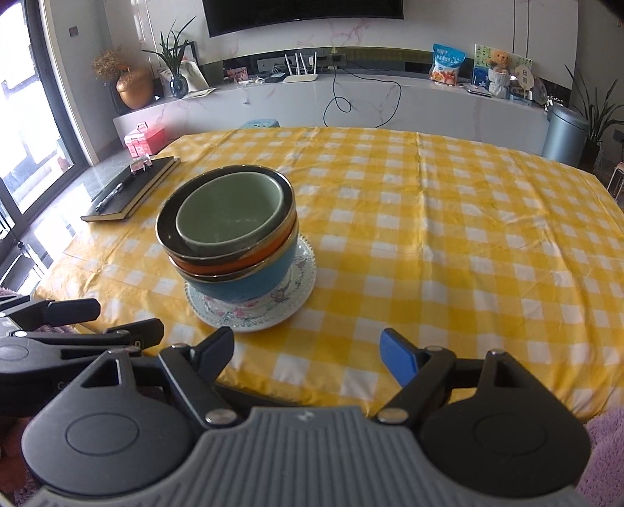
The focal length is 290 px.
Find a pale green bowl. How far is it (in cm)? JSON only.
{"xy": [234, 210], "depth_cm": 27.2}
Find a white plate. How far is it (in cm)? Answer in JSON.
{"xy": [258, 314], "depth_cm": 28.2}
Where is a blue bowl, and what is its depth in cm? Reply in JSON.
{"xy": [261, 282], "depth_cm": 24.4}
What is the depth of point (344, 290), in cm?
30.7
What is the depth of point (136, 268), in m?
0.365
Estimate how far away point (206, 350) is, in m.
0.104
